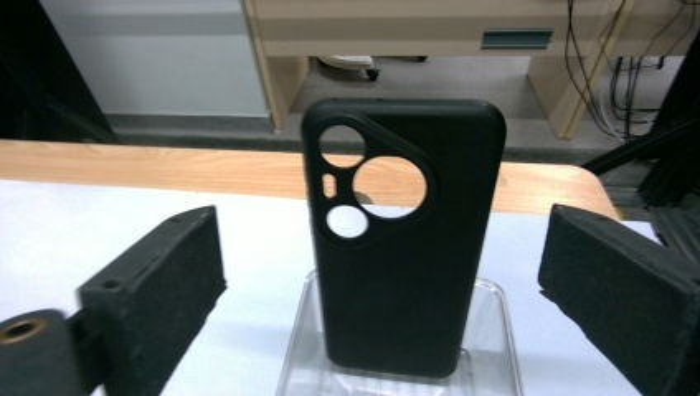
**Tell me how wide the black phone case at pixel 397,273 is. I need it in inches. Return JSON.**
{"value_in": 3}

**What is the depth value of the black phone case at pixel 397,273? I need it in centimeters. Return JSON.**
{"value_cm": 17}

